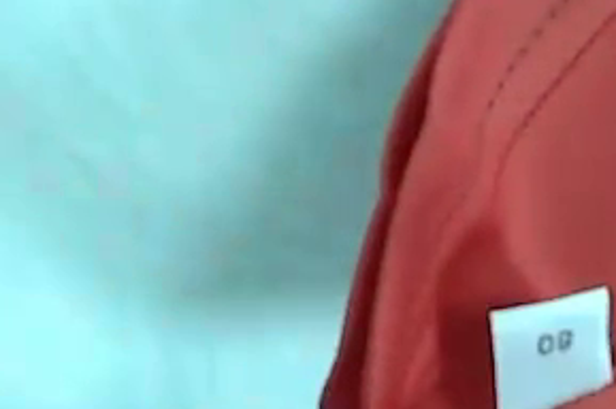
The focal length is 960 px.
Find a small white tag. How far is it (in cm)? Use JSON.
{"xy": [548, 354], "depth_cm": 16.1}
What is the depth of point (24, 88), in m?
0.15
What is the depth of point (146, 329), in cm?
17.2
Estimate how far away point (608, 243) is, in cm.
15.6
